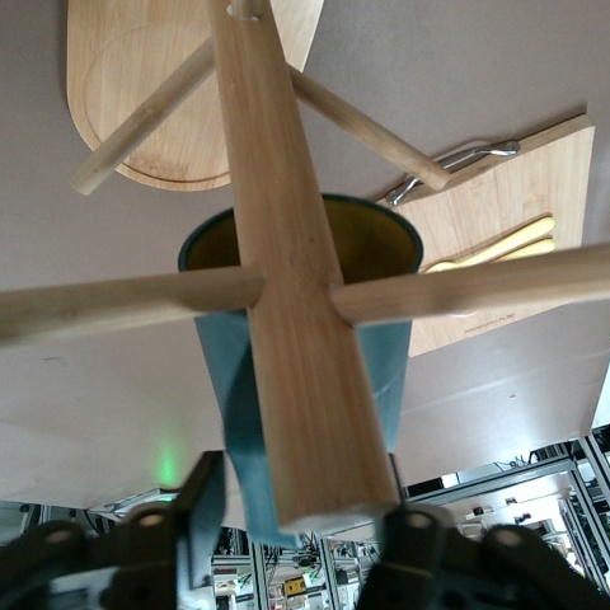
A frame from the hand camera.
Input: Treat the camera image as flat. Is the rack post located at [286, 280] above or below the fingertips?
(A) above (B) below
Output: A
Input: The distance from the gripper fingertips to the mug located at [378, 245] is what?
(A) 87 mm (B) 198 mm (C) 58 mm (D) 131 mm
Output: A
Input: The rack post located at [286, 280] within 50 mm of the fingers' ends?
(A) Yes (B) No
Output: B
